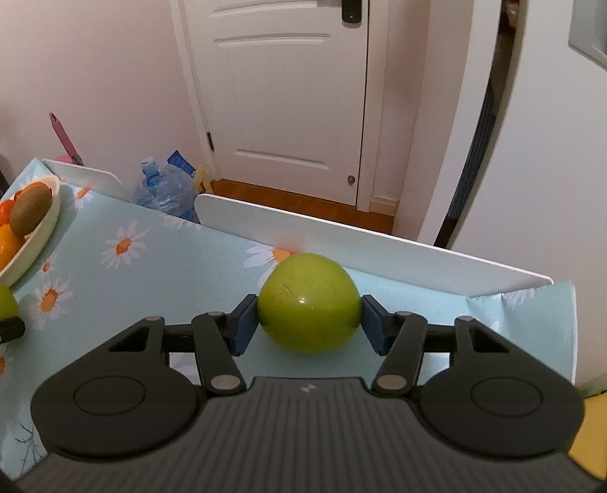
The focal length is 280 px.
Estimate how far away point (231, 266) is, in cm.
20.2
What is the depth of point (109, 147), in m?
0.848
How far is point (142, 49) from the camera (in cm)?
80.0
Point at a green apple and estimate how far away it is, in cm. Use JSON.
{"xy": [308, 303], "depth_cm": 11.8}
